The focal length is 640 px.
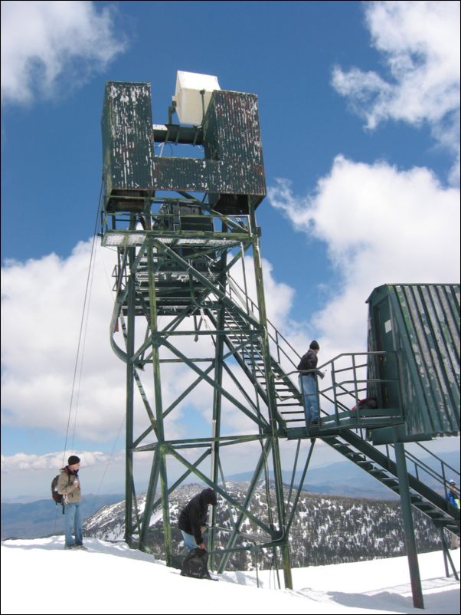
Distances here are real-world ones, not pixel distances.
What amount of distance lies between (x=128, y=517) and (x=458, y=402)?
37.6 ft

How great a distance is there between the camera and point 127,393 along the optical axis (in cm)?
2062

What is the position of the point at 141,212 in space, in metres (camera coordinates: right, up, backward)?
(-2.77, 2.96, -19.80)

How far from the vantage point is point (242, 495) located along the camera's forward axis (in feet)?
123

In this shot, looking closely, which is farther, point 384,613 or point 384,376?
point 384,376

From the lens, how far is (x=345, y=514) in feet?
130

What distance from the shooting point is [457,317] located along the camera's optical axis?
50.4 ft

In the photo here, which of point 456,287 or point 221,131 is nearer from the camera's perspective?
point 456,287

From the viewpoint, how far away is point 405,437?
51.1ft

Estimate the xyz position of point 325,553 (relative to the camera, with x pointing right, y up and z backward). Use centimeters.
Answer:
(547, -1409, -3656)

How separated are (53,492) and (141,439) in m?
5.38

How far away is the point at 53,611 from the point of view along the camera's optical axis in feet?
31.5

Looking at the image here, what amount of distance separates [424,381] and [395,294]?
7.68ft

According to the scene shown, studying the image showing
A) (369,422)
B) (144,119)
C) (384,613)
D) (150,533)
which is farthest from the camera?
(150,533)

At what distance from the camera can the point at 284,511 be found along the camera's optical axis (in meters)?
18.0

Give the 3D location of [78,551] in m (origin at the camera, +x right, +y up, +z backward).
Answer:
(-3.31, -5.30, -13.85)

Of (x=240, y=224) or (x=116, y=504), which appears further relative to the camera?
(x=116, y=504)

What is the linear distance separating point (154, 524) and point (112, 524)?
4787 mm

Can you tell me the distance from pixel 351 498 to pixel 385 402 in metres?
26.8

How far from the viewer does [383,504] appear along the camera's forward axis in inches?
1592

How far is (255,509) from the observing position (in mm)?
40500

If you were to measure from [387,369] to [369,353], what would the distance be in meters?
1.40

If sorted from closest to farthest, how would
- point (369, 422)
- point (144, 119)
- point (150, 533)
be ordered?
1. point (369, 422)
2. point (144, 119)
3. point (150, 533)
